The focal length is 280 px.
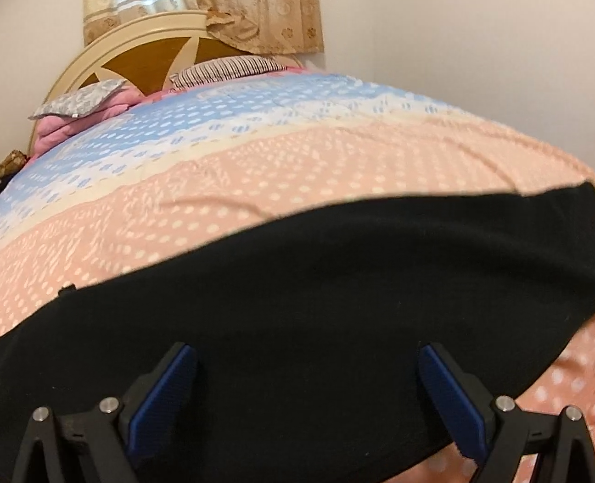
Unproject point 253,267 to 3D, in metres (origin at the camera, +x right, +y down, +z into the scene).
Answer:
(-0.021, 0.012, 0.133)

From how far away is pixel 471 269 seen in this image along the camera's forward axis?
130 millimetres

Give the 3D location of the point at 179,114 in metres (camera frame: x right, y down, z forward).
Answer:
(-0.291, -0.318, 0.601)

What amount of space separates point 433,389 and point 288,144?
0.309m

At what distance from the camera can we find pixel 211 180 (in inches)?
10.21

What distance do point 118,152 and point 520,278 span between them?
1.987ft

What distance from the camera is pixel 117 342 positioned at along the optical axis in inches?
4.35

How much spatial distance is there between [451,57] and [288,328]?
164.5cm

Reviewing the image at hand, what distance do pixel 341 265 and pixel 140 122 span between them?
0.769m

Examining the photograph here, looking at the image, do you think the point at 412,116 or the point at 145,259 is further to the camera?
the point at 412,116

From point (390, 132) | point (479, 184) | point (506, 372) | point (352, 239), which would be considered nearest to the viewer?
point (506, 372)

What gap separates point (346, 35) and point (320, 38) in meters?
0.219

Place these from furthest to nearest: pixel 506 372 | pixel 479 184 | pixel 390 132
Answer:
pixel 390 132, pixel 479 184, pixel 506 372

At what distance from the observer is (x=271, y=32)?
4.255 feet

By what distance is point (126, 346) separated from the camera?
11.0 centimetres

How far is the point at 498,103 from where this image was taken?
3.138 ft

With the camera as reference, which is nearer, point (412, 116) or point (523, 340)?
point (523, 340)

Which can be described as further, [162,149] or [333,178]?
[162,149]

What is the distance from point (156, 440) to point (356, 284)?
0.106 meters

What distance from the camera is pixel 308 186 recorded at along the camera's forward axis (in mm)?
213

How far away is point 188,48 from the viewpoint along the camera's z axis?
1172mm

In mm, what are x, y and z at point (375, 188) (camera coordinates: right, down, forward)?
(60, -41, 207)

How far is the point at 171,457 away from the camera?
0.241 feet
